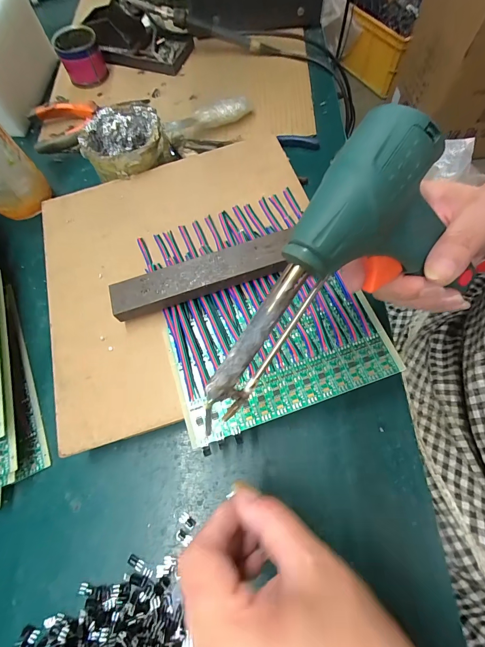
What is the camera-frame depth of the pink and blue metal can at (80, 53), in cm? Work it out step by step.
Opposite edges: (69, 26), (91, 87)
True size parallel to the image plane: about 8.8 cm
Size in pixels = sqrt((91 - 69)^2 + (87 - 26)^2) = 65 px
Focal length: about 310 px
Distance from the camera = focal length * true size / size in pixels = 310 * 8.8 / 65 = 42.0 cm
